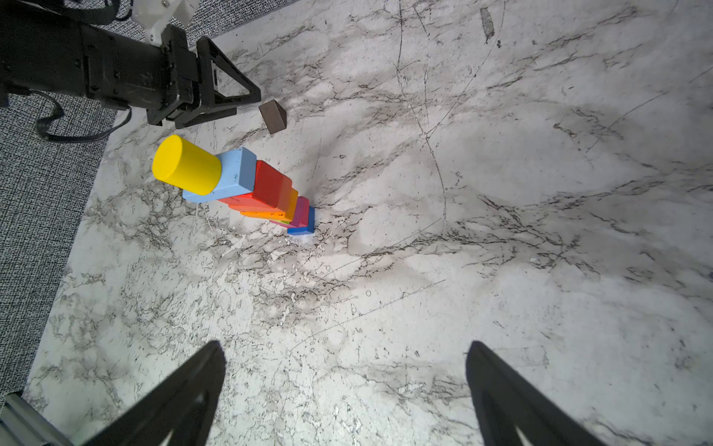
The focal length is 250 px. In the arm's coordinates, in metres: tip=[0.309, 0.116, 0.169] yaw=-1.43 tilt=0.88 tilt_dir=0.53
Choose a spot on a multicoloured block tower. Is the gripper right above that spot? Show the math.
Multicoloured block tower: at (266, 188)
Where the gripper would land: (413, 325)
Offset right in the picture: about -0.090 m
Offset up in the picture: about 0.101 m
Picture right, in the arm's axes = (cos(yaw), sin(yaw)) = (cos(-1.43), sin(-1.43)) = (0.140, -0.990)
Picture up, in the arm's axes = (-sin(yaw), cos(yaw)) = (0.990, 0.140)
Move = offset right * picture right + offset up * picture up = -0.090 * (0.140, -0.990) + 0.101 * (0.990, 0.140) = (0.087, 0.103) m
New position = tip + move = (0.309, 0.116) + (0.087, 0.103) = (0.396, 0.219) m
Distance to move = sqrt(0.087^2 + 0.103^2) = 0.135 m
Lined up (within 0.02 m)? 0.135 >= 0.02, so no
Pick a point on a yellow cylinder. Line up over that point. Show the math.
Yellow cylinder: at (186, 164)
Where the gripper would land: (413, 325)
Offset right in the picture: about -0.108 m
Offset up in the picture: about 0.099 m
Picture right, in the arm's axes = (cos(yaw), sin(yaw)) = (cos(-1.43), sin(-1.43)) = (0.140, -0.990)
Picture up, in the arm's axes = (-sin(yaw), cos(yaw)) = (0.990, 0.140)
Move = offset right * picture right + offset up * picture up = -0.108 * (0.140, -0.990) + 0.099 * (0.990, 0.140) = (0.083, 0.121) m
New position = tip + move = (0.309, 0.116) + (0.083, 0.121) = (0.392, 0.237) m
Distance to move = sqrt(0.083^2 + 0.121^2) = 0.147 m
Already lined up (within 0.02 m)? 0.147 >= 0.02, so no
